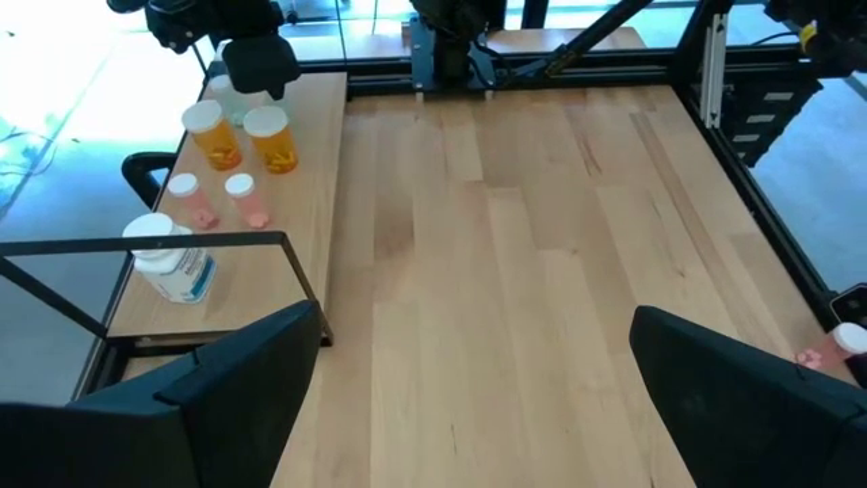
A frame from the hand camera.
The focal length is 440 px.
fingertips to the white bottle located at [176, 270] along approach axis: 251 mm.
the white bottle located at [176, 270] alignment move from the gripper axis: 237 mm to the left / 91 mm down.
